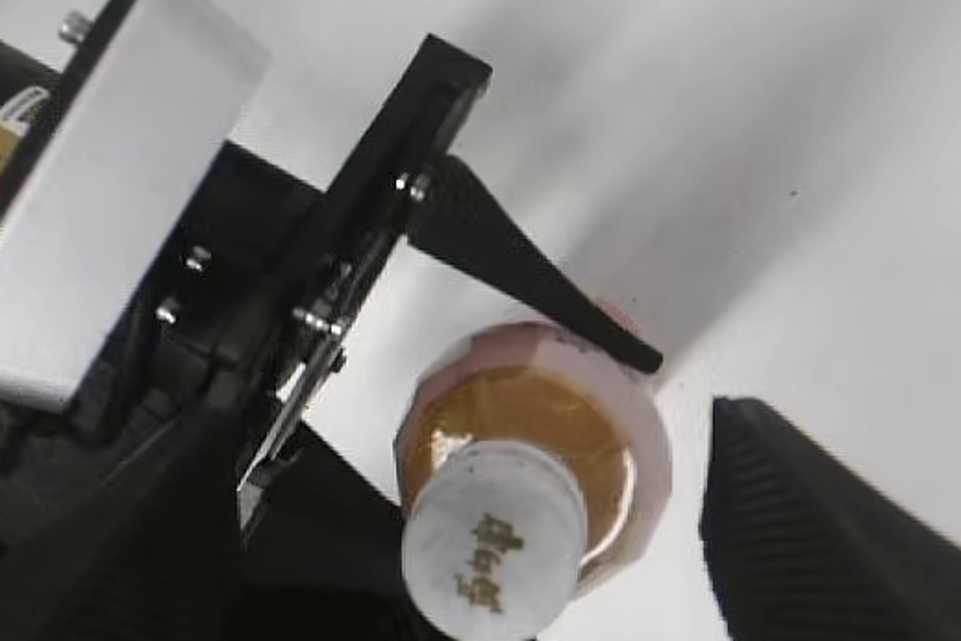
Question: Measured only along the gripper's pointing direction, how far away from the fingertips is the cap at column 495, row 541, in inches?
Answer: Approx. 0.6 inches.

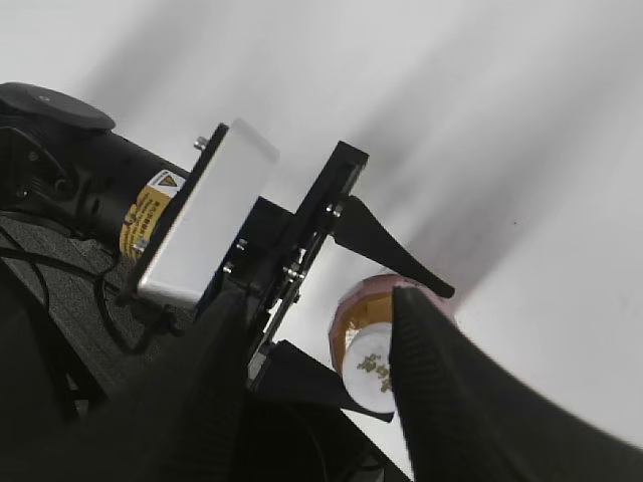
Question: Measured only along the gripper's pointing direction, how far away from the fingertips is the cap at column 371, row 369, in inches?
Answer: Approx. 1.5 inches.

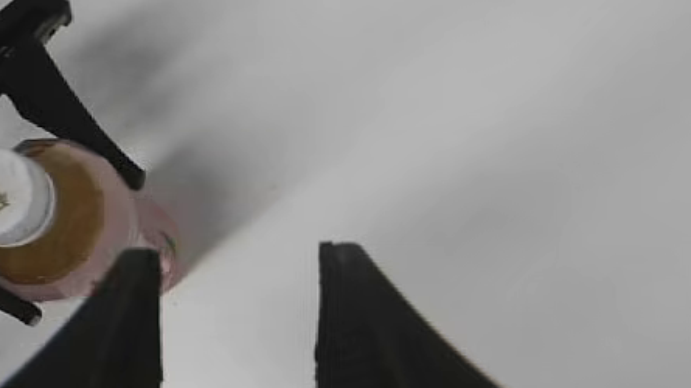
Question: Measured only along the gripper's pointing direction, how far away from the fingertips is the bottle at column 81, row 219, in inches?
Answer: Approx. 5.5 inches.

